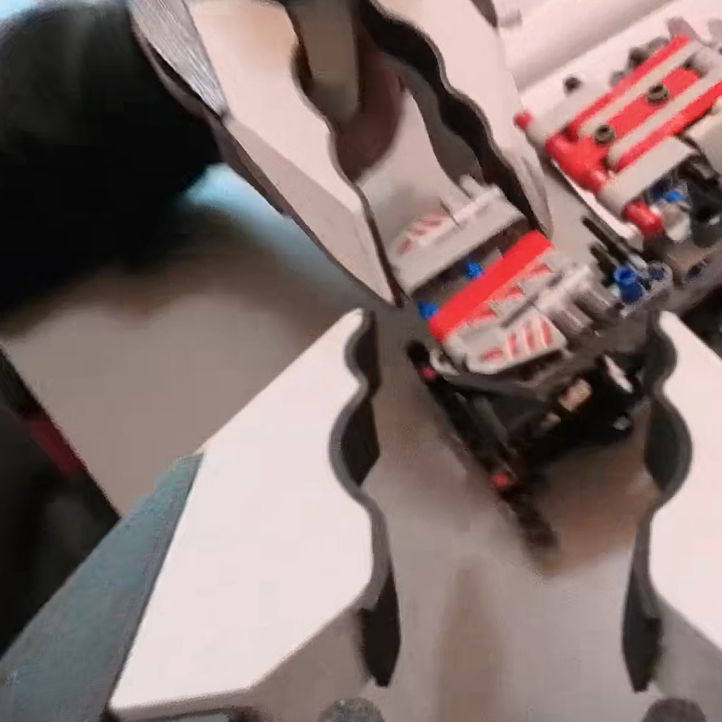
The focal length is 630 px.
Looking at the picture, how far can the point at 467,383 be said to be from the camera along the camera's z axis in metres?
0.16

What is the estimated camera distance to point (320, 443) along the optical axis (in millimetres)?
96

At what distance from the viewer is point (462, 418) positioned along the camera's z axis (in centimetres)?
19.6

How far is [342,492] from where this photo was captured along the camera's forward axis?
8.7 centimetres

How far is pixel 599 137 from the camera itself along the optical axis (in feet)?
0.47

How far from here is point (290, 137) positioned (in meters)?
0.17

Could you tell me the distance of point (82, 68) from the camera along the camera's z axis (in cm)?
31.3

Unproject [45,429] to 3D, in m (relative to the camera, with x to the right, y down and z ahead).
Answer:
(-0.160, 0.036, 0.392)

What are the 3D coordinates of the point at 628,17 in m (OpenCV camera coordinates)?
(0.140, -0.180, 0.307)

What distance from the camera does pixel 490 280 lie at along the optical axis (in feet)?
0.52

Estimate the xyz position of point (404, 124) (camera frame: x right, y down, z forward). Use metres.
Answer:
(0.029, -0.134, 0.361)

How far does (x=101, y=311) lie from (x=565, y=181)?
26.1cm

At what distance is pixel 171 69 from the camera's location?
18.9cm
